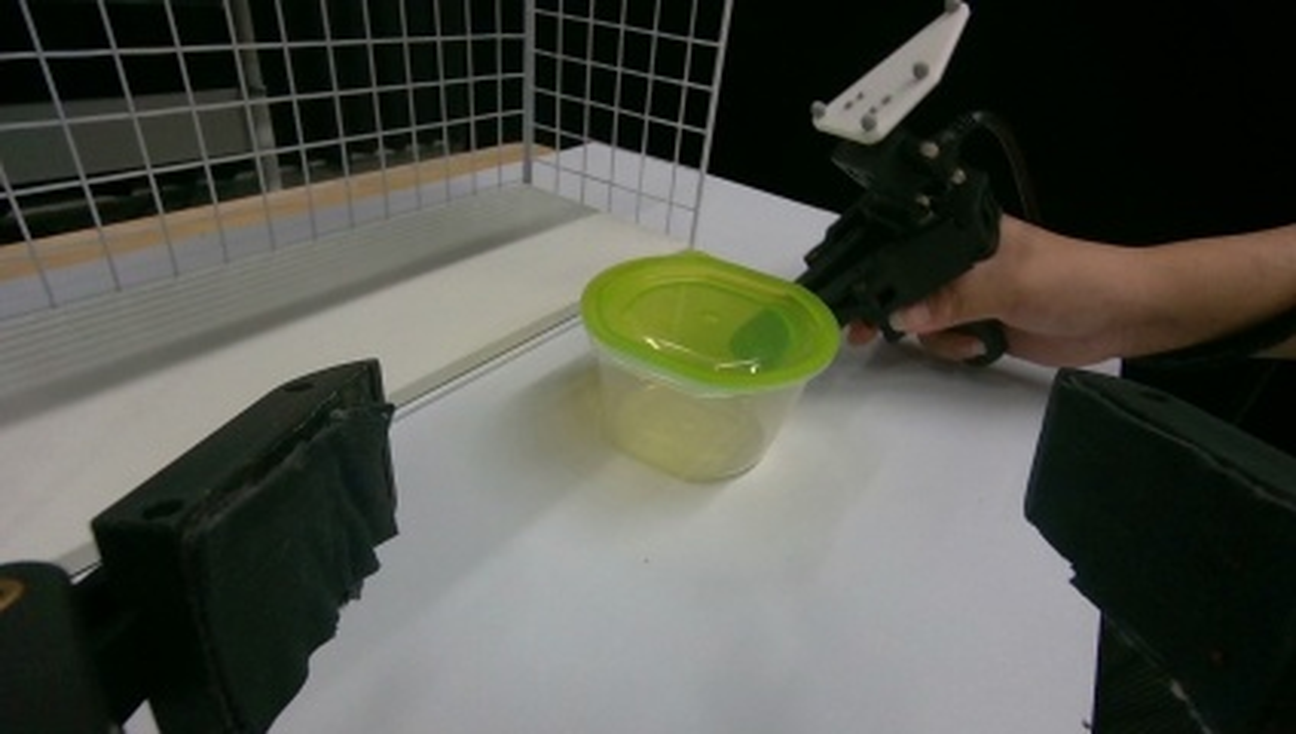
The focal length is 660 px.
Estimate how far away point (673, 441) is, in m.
0.264
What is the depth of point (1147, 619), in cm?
7.4
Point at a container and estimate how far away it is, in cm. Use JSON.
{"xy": [713, 334], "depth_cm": 30.9}
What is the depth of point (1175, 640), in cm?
7.1
